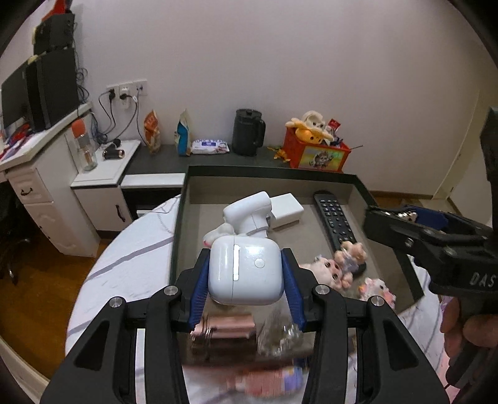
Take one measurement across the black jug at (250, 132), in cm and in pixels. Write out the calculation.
True span ≈ 15.5 cm
Endpoints: (233, 130), (264, 134)
Span in the image = √((264 - 233)² + (134 - 130)²) = 31 px
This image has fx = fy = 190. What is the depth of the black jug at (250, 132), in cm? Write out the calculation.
Depth = focal length · true span / span in the image = 190 · 15.5 / 31 = 95.0 cm
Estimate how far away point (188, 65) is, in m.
0.726
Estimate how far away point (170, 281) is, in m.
0.142
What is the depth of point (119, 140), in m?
0.881
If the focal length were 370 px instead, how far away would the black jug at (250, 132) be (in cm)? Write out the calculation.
Depth = focal length · true span / span in the image = 370 · 15.5 / 31 = 185.0 cm
